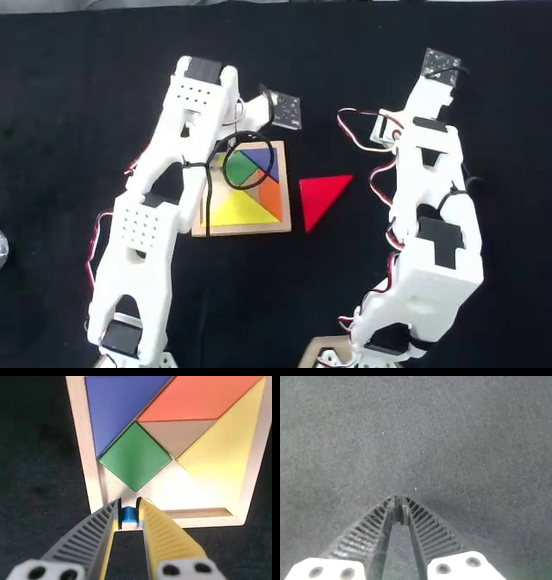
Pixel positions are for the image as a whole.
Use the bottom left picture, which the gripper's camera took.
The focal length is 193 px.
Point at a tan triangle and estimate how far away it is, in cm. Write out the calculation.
Position in the image: (178, 436)
Edges: (178, 420), (179, 455)
Size in the image = √((179 - 178)² + (455 - 420)²) = 35 px
True size ≈ 2.3 cm
Distance = focal length · true size / size in the image = 193 · 2.3 / 35 = 12.7 cm
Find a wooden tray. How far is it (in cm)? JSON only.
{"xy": [80, 439], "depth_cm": 12.4}
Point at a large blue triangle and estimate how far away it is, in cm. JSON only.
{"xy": [117, 405], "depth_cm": 11.7}
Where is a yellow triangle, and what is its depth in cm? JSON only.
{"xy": [224, 456], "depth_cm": 13.2}
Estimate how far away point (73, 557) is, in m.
0.080
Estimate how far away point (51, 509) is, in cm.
15.1
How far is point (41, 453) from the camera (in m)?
0.131
